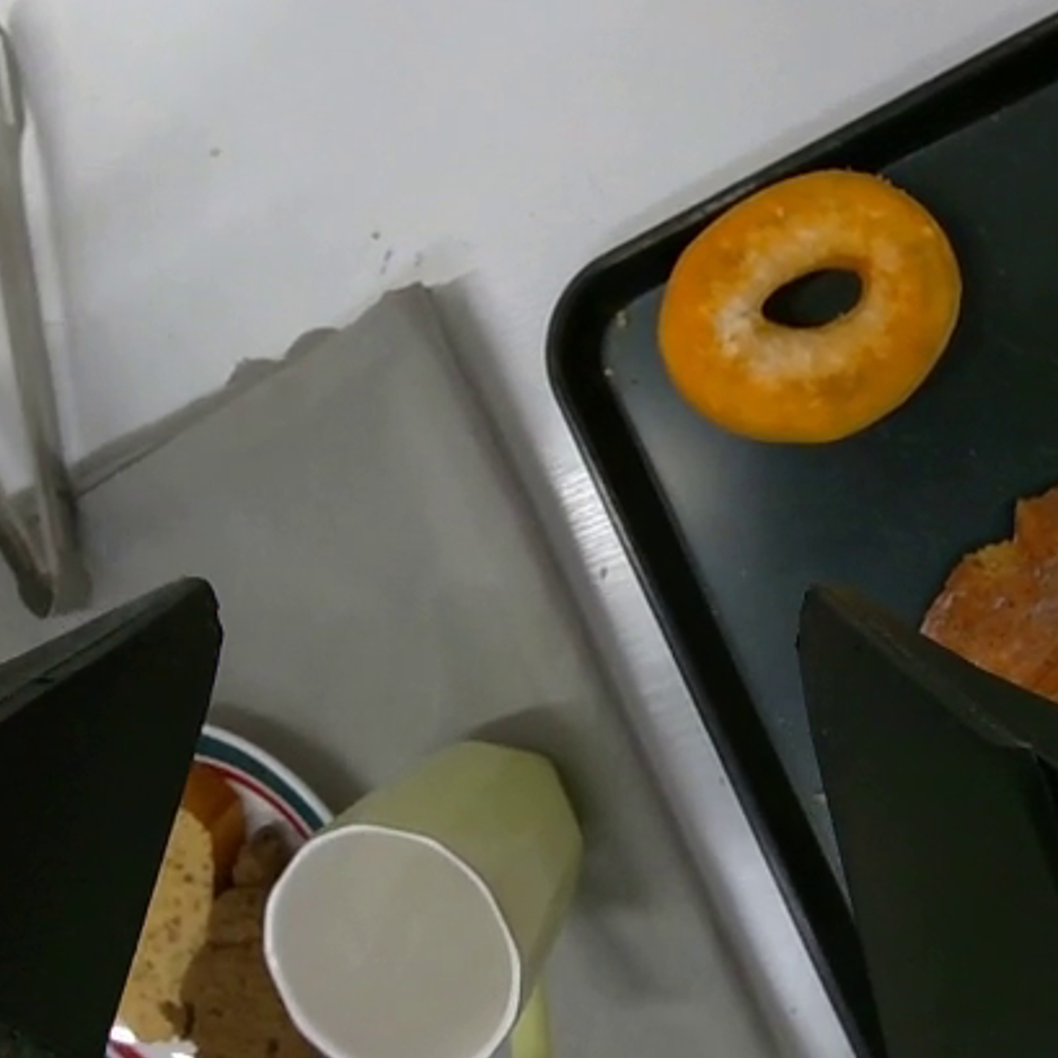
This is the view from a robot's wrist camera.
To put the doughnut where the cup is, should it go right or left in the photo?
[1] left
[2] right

1

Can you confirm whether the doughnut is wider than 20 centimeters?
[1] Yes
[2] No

2

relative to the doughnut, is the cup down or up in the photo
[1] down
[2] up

1

